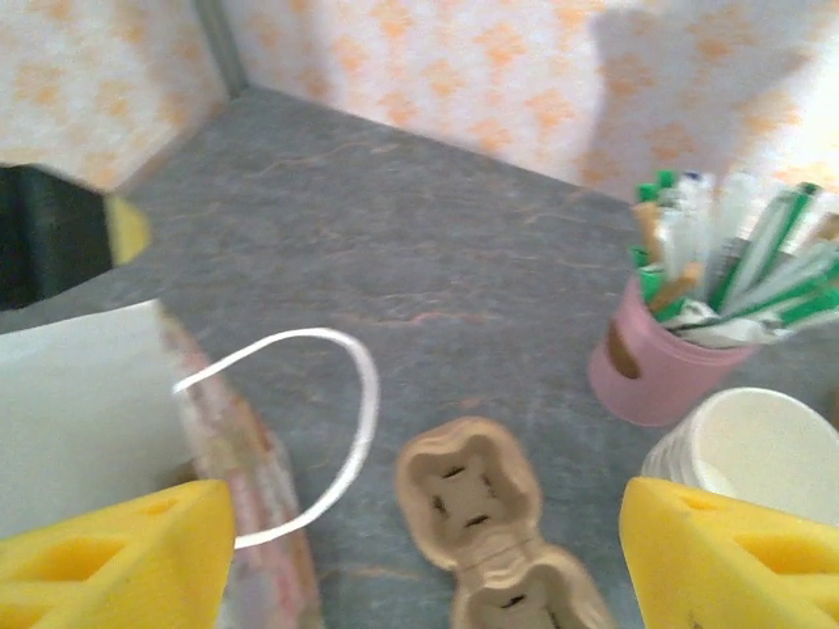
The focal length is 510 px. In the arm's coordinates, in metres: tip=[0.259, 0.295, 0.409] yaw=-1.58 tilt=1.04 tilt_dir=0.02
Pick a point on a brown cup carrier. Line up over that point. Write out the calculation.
Brown cup carrier: at (467, 488)
Where the gripper would land: (446, 617)
Offset right in the picture ≈ 0.019 m
Offset up in the picture ≈ 0.095 m
Picture right, in the arm's axes = (cos(yaw), sin(yaw)) = (cos(-1.58), sin(-1.58)) = (-0.009, -1.000)
Picture up, in the arm's axes = (-sin(yaw), cos(yaw)) = (1.000, -0.009)
Move = offset right · picture right + offset up · picture up = 0.019 · (-0.009, -1.000) + 0.095 · (1.000, -0.009) = (0.095, -0.020) m
Goal = tip + move = (0.259, 0.295) + (0.095, -0.020) = (0.354, 0.275) m
Distance to move = √(0.095² + (-0.020)²) = 0.097 m
Lined up before moving (within 0.02 m)? 0.097 ≥ 0.02, so no
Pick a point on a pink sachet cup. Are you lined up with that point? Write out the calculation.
Pink sachet cup: at (648, 374)
Where the gripper would land: (446, 617)
Offset right in the picture ≈ 0.172 m
Offset up in the picture ≈ 0.171 m
Picture right, in the arm's axes = (cos(yaw), sin(yaw)) = (cos(-1.58), sin(-1.58)) = (-0.009, -1.000)
Picture up, in the arm's axes = (-sin(yaw), cos(yaw)) = (1.000, -0.009)
Move = offset right · picture right + offset up · picture up = 0.172 · (-0.009, -1.000) + 0.171 · (1.000, -0.009) = (0.169, -0.174) m
Goal = tip + move = (0.259, 0.295) + (0.169, -0.174) = (0.428, 0.121) m
Distance to move = √(0.169² + (-0.174)²) = 0.243 m
Lined up (within 0.02 m)? 0.243 ≥ 0.02, so no
